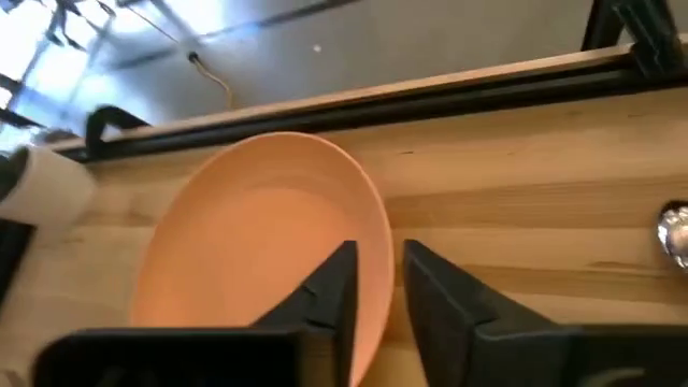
- hand lateral shift for the spoon: Right: 183 mm
- the spoon ahead of fingertips along the gripper's axis: 93 mm
